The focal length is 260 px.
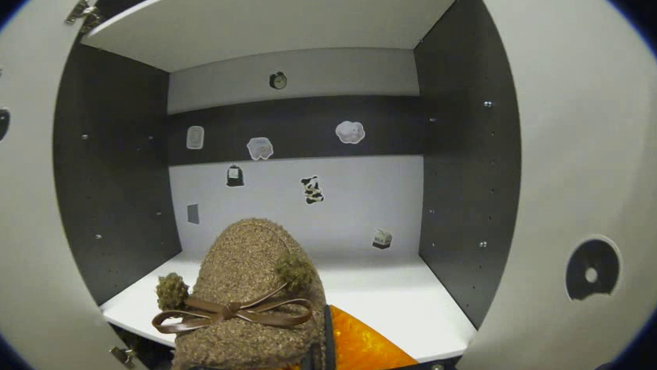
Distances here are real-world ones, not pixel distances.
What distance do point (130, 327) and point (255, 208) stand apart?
13.36 inches

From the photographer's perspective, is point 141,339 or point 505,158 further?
point 141,339

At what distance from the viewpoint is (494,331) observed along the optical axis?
156mm

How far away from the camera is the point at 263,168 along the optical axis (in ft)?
1.521

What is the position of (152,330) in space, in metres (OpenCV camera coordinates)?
(-0.221, 0.210, 0.208)

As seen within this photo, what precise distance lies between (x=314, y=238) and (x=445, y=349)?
1.105 ft

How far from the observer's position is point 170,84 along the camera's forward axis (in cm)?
42.7

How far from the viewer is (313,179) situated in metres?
0.464

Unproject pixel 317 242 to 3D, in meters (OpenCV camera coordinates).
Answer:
(-0.022, 0.127, 0.482)

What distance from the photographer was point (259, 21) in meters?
0.297

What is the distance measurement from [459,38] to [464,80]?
66 mm

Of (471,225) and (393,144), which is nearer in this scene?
(471,225)

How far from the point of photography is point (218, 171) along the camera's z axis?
0.466 m

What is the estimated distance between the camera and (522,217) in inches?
5.79

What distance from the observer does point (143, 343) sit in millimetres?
258

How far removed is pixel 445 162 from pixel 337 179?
19.9cm

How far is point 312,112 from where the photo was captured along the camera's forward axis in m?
0.446

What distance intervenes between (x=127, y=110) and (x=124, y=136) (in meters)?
0.053

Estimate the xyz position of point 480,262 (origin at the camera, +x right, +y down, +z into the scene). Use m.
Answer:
(0.178, 0.100, 0.241)

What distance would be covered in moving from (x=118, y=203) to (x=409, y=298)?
1.583 ft

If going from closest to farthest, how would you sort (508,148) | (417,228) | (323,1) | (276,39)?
(508,148)
(323,1)
(276,39)
(417,228)

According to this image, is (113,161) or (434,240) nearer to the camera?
(113,161)

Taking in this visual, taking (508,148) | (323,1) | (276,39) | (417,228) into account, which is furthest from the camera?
(417,228)
